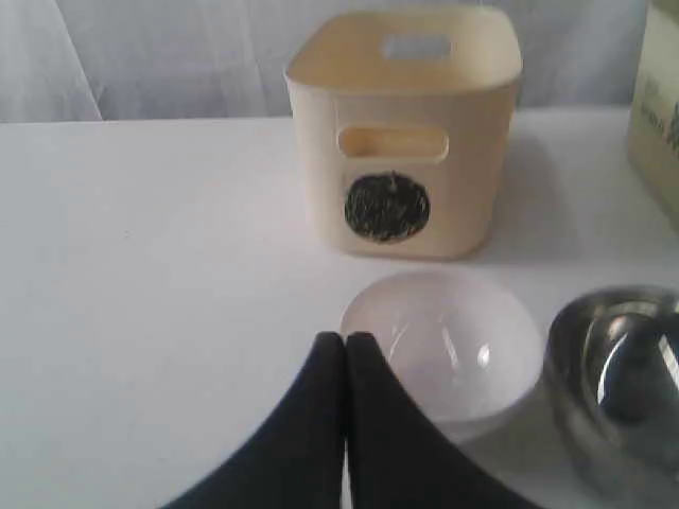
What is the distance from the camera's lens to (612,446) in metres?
0.24

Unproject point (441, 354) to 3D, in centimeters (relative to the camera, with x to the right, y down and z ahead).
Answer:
(6.8, 8.1, 34.4)

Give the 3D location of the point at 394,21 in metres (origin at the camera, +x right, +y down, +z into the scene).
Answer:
(0.060, -0.222, 0.558)

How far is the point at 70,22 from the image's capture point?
75.6 centimetres

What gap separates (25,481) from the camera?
0.932 ft

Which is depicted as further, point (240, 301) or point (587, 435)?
point (240, 301)

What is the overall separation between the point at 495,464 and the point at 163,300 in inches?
10.39

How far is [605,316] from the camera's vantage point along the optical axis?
11.32 inches

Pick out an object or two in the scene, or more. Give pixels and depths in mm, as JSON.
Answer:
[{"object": "small white bowl", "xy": [447, 350], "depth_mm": 347}, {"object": "circle-marked bin", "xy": [404, 126], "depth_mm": 362}, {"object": "steel bowl", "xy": [622, 393], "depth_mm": 263}]

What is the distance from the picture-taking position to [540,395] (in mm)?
315

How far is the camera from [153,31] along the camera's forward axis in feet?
2.48

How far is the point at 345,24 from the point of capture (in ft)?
1.78

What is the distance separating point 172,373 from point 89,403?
50 mm

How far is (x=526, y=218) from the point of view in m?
0.48

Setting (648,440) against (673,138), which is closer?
(648,440)

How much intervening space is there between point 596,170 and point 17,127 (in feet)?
2.51

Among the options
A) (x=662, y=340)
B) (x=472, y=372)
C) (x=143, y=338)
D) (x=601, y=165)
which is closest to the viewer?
(x=662, y=340)

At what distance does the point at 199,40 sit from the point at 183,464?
0.63 meters
